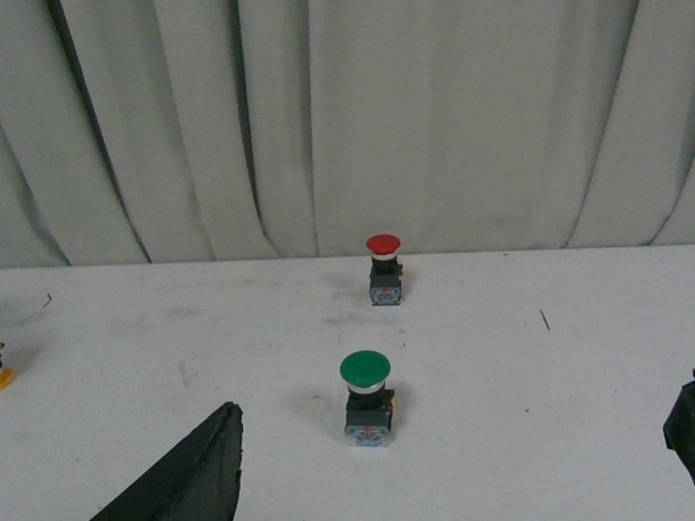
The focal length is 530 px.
Exercise: find the lateral displacement from the fingertips to the green button.
(A) right by 31 mm (B) left by 31 mm
=> (B) left by 31 mm
How far in front of the end effector tip, along its axis, is the green button?
(A) 239 mm (B) 130 mm (C) 439 mm
=> (A) 239 mm
